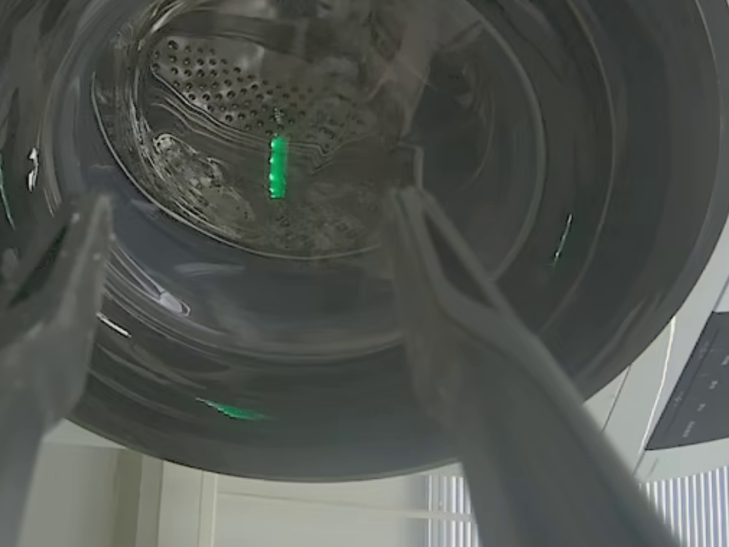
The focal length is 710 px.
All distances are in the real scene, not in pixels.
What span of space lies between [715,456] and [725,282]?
0.644 feet

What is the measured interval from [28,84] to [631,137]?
1.109ft

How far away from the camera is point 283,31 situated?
1.363ft

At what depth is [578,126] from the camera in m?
0.393

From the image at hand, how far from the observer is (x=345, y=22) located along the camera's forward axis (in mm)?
405

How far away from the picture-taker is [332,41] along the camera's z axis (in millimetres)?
419

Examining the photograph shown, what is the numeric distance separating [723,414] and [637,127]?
0.336 metres

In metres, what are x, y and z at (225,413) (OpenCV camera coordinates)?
(-0.101, 0.101, 0.523)

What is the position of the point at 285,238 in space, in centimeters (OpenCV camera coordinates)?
(-5.8, -2.5, 52.1)

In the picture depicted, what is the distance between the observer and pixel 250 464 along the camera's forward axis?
534 mm

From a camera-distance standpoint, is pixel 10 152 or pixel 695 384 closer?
pixel 10 152

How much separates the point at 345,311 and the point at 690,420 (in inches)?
11.76

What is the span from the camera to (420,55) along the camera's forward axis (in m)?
0.406

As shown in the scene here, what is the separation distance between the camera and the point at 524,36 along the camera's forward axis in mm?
361

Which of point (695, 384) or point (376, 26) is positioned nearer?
point (376, 26)

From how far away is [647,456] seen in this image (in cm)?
63.2

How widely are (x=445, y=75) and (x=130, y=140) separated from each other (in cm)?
21.2

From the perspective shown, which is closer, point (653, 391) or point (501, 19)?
point (501, 19)

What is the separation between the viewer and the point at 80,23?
1.179 ft

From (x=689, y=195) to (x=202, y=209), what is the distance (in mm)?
309

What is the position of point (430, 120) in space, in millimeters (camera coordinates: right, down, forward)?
(42, -96, 444)
